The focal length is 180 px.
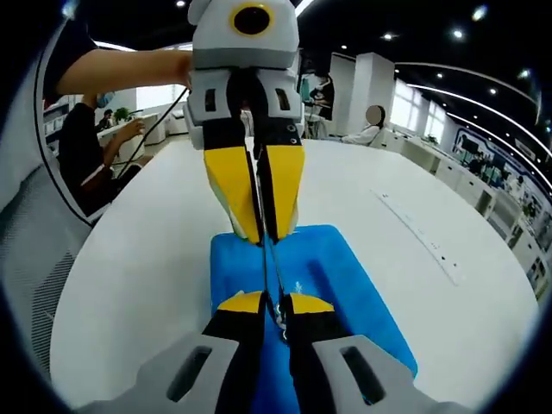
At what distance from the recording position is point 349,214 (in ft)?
0.973

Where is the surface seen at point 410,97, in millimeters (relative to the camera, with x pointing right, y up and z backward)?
(3769, 3242, -3354)

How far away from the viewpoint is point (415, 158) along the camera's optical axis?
2155mm

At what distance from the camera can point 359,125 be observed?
338.3cm

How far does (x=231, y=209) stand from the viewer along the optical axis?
0.262 feet

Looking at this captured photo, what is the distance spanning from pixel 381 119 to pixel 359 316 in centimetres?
200.9

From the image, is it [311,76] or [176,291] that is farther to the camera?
[311,76]

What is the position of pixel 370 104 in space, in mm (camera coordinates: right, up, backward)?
(1969, 2270, -3040)

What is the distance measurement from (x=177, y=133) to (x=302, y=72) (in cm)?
345.5

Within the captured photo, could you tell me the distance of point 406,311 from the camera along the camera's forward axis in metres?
0.146

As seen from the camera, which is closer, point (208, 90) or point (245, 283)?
point (208, 90)

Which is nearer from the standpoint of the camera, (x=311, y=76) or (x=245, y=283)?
(x=245, y=283)

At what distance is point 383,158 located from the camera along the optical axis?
690 mm

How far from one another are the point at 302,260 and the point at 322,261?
2.2 centimetres

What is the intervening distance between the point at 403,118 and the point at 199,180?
551.9 cm

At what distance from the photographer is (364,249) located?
9.01 inches

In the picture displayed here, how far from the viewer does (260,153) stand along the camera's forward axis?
96 millimetres

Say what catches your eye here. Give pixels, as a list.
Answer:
- thin tweezers (265, 269)
